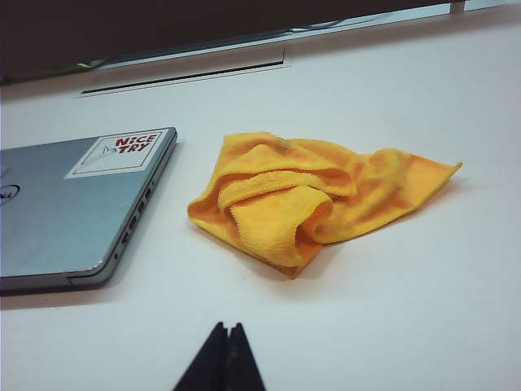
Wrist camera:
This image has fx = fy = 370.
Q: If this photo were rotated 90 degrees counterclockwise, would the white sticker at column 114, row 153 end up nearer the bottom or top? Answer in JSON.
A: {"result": "bottom"}
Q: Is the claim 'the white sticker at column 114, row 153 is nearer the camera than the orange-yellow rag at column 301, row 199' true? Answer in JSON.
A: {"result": "no"}
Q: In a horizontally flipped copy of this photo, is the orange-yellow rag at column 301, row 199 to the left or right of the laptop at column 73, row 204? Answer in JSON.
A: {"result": "left"}
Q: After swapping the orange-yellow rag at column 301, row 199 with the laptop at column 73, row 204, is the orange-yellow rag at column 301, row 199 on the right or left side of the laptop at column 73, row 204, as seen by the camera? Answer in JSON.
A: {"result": "left"}
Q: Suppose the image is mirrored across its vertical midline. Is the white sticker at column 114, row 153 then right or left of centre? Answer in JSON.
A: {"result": "right"}
